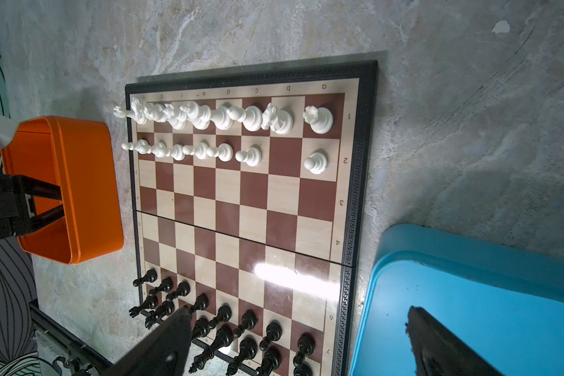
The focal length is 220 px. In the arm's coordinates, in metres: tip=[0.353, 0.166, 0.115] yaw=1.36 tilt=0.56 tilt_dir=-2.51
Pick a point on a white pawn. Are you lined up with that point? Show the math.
White pawn: at (250, 156)
Going straight down, the gripper lands at: (344, 249)
Error right in the picture ≈ -0.084 m
Error up in the picture ≈ 0.070 m
Picture right, in the arm's axes = (cos(yaw), sin(yaw)) = (cos(1.36), sin(1.36)) = (0.209, 0.978)
Picture up, in the arm's axes = (-sin(yaw), cos(yaw)) = (-0.978, 0.209)
Move = error right × picture right + error up × picture up = -0.084 × (0.209, 0.978) + 0.070 × (-0.978, 0.209) = (-0.086, -0.068) m
Target = tip + move = (0.353, 0.166) + (-0.086, -0.068) = (0.267, 0.098) m
Length of the move = √((-0.086)² + (-0.068)²) = 0.110 m
Lined up (within 0.02 m)? 0.110 ≥ 0.02, so no
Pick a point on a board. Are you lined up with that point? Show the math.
Board: at (252, 233)
Going straight down, the gripper lands at: (344, 249)
Error right in the picture ≈ -0.089 m
Error up in the picture ≈ 0.002 m
Picture right, in the arm's axes = (cos(yaw), sin(yaw)) = (cos(1.36), sin(1.36)) = (0.209, 0.978)
Picture up, in the arm's axes = (-sin(yaw), cos(yaw)) = (-0.978, 0.209)
Move = error right × picture right + error up × picture up = -0.089 × (0.209, 0.978) + 0.002 × (-0.978, 0.209) = (-0.021, -0.087) m
Target = tip + move = (0.353, 0.166) + (-0.021, -0.087) = (0.332, 0.079) m
Length of the move = √((-0.021)² + (-0.087)²) = 0.089 m
Lined up (within 0.02 m)? 0.089 ≥ 0.02, so no
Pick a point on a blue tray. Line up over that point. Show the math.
Blue tray: at (519, 302)
Going straight down, the gripper lands at: (344, 249)
Error right in the picture ≈ 0.114 m
Error up in the picture ≈ -0.023 m
Picture right, in the arm's axes = (cos(yaw), sin(yaw)) = (cos(1.36), sin(1.36)) = (0.209, 0.978)
Picture up, in the arm's axes = (-sin(yaw), cos(yaw)) = (-0.978, 0.209)
Move = error right × picture right + error up × picture up = 0.114 × (0.209, 0.978) + (-0.023) × (-0.978, 0.209) = (0.046, 0.107) m
Target = tip + move = (0.353, 0.166) + (0.046, 0.107) = (0.399, 0.273) m
Length of the move = √(0.046² + 0.107²) = 0.116 m
Lined up to begin with (within 0.02 m)? 0.116 ≥ 0.02, so no
